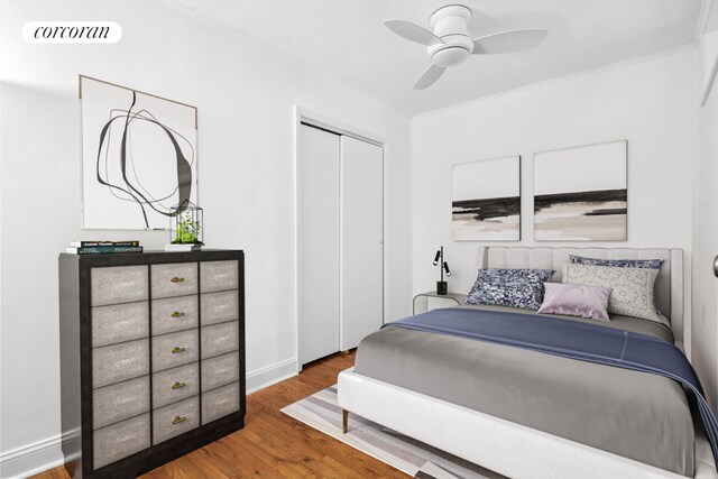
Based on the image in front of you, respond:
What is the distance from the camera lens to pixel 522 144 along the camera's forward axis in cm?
378

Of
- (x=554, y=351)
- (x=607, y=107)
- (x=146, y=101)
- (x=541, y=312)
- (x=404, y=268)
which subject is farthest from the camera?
(x=404, y=268)

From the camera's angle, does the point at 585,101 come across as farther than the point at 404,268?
No

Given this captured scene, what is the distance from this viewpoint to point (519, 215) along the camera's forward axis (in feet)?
12.4

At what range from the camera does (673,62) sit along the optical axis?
9.89 feet

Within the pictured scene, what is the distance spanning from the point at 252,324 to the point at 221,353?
653 mm

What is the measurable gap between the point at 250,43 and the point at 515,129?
2.65m

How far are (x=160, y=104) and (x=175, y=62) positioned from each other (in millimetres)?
322

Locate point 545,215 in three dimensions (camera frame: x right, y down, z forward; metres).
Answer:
(1.81, -0.23, 3.60)

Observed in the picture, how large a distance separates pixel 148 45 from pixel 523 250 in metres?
3.48

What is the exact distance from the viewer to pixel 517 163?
3779mm

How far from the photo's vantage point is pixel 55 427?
1.92 m

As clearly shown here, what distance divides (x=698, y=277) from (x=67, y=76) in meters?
4.19

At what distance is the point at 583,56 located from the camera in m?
3.11

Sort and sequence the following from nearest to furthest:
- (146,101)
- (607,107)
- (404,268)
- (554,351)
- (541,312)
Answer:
1. (554,351)
2. (146,101)
3. (541,312)
4. (607,107)
5. (404,268)

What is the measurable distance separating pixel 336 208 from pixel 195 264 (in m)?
1.84

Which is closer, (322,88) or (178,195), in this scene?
(178,195)

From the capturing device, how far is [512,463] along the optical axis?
161 centimetres

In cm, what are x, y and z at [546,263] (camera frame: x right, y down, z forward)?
(178, 22, 351)

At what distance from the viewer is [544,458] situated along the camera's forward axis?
1.52 m

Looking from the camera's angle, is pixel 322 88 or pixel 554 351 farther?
pixel 322 88

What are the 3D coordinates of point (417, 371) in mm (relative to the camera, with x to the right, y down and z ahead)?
(313, 703, 1970)

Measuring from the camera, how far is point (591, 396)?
151 centimetres
